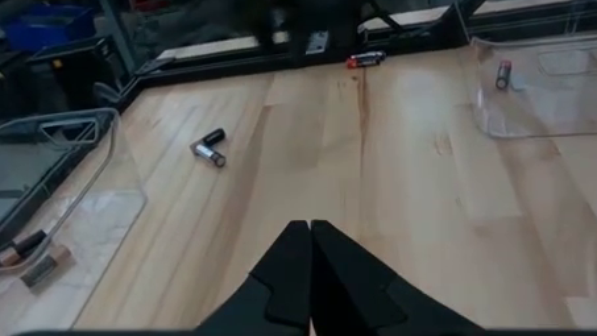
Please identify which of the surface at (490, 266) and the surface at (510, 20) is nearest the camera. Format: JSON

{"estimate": "surface at (490, 266)"}

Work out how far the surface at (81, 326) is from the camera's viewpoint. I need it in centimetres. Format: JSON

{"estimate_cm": 34.7}

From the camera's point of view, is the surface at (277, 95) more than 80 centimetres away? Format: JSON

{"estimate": false}

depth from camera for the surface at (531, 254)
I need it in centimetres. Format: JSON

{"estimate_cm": 33.5}

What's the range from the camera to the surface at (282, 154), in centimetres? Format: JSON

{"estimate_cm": 50.5}

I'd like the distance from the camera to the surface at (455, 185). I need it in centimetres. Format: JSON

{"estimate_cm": 41.2}

